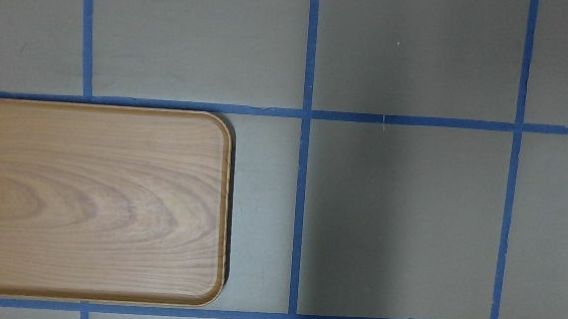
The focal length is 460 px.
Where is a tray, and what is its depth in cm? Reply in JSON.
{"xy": [99, 202], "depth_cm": 52.2}
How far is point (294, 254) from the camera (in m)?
0.538
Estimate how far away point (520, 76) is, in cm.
52.1
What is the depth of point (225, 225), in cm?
53.0
